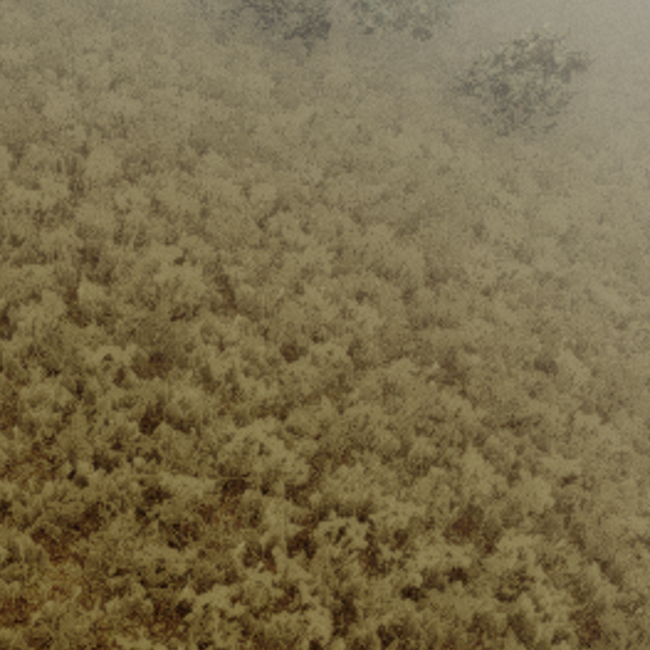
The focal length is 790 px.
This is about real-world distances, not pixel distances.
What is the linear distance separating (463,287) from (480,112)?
6.45 m

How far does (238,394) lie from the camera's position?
30.5 ft

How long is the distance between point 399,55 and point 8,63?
1044 centimetres

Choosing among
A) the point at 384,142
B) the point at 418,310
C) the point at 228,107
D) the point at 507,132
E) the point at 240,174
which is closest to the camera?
the point at 418,310

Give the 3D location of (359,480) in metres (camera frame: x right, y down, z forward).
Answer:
(0.32, 1.62, 8.65)

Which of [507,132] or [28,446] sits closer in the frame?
[28,446]

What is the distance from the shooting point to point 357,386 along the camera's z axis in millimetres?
9936

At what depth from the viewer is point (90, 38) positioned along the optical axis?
1473cm

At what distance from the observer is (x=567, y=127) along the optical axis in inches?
780

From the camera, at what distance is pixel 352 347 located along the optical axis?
10.7 m

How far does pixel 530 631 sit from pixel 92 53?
12344 mm

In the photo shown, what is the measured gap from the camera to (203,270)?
35.7 feet

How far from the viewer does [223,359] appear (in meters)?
9.44

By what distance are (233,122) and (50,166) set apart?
3891 mm

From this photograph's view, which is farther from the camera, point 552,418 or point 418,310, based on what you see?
point 418,310

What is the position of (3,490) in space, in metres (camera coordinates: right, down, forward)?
(-2.96, 1.50, 7.13)

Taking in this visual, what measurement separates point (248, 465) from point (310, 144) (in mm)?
8294

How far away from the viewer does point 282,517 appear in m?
7.79

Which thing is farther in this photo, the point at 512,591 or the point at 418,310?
the point at 418,310

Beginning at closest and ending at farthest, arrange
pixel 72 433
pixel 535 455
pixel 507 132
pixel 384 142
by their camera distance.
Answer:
pixel 72 433
pixel 535 455
pixel 384 142
pixel 507 132

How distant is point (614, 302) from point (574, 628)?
20.0ft

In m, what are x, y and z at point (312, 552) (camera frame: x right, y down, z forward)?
(-0.17, 2.22, 8.09)

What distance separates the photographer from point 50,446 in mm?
7950
